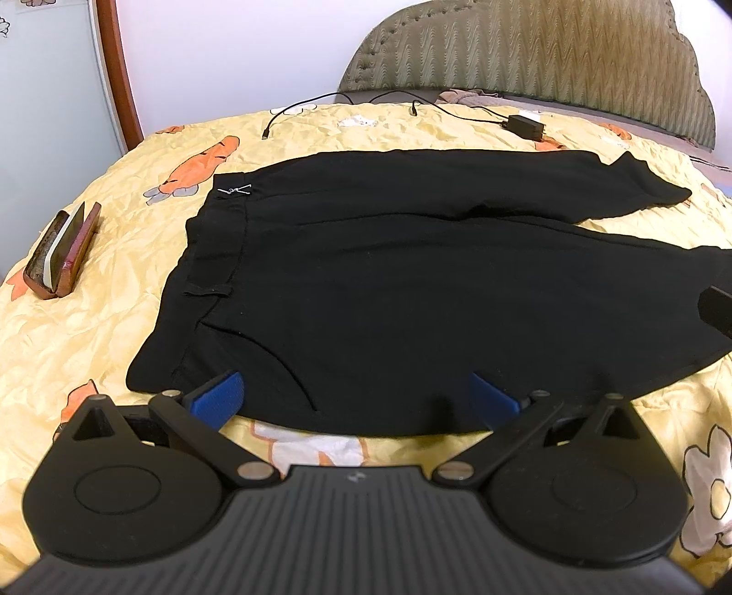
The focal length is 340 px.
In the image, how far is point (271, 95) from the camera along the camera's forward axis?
3.123 ft

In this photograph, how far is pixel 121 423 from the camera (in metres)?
0.070

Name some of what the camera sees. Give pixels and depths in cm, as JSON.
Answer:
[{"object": "pants", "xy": [389, 284], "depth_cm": 24.7}, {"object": "bed", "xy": [92, 348], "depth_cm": 21.0}, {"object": "case", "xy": [64, 252], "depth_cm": 27.0}]

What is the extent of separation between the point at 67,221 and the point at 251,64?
858 mm

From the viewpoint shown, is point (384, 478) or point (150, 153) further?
point (150, 153)

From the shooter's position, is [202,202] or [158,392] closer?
[158,392]

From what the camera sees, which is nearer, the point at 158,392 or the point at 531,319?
the point at 158,392

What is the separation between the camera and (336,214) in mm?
313

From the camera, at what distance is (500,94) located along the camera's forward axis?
94.3cm

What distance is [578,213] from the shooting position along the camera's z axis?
315mm

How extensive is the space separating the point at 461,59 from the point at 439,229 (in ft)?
3.078

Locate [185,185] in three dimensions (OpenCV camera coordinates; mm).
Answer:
(-232, -146, 410)

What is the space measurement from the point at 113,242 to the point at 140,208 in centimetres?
7.7

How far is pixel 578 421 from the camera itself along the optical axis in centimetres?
8.1

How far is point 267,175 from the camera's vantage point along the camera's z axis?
391mm

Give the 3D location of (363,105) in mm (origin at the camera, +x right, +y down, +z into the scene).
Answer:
(19, -399, 652)

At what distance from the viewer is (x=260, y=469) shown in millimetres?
61

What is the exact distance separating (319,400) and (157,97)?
1.199 metres
